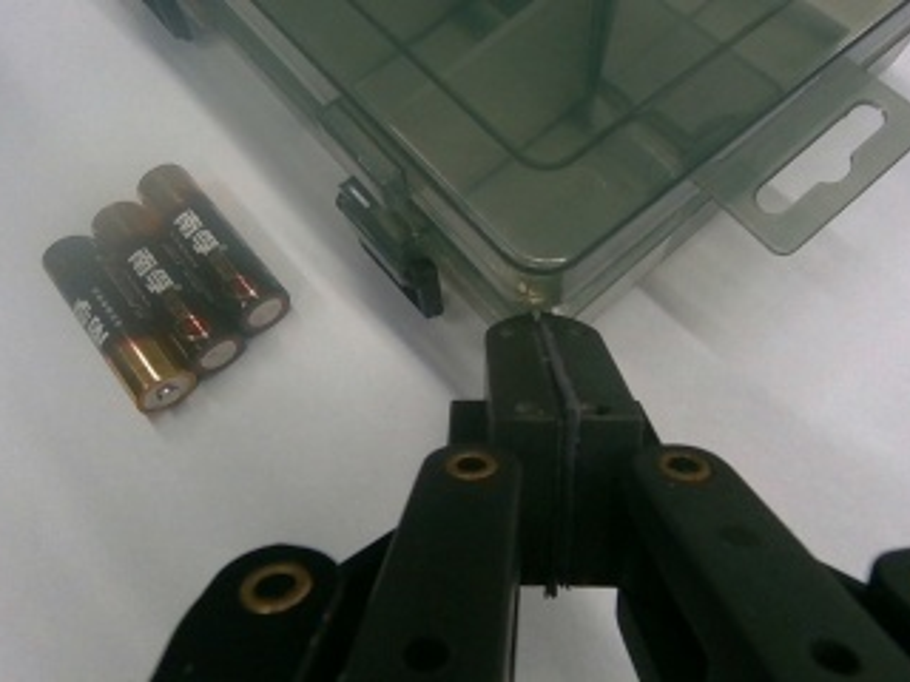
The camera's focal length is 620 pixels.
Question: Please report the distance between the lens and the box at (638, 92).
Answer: It's 11.5 centimetres away.

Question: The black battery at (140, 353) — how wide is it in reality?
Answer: Probably around 1.2 centimetres.

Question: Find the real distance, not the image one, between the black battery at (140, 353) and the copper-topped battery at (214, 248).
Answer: Around 2.9 centimetres, point to point.

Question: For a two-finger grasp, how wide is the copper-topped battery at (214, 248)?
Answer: Probably around 1.2 centimetres.

